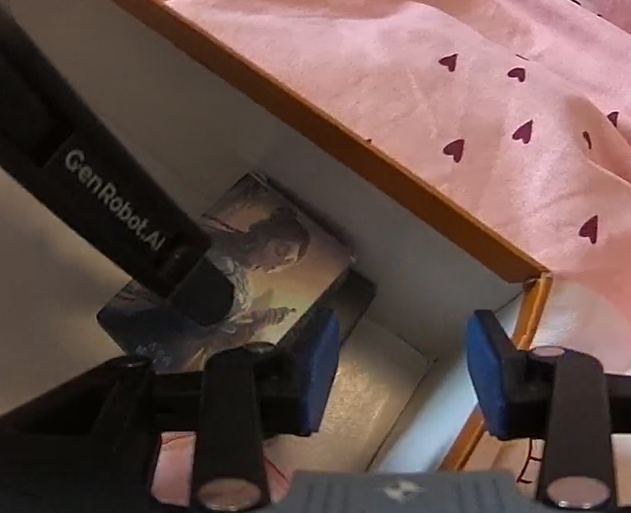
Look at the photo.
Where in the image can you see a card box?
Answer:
x=265, y=258
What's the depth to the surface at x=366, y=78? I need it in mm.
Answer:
The depth is 287 millimetres.
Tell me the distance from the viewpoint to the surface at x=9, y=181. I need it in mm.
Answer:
About 282 millimetres.
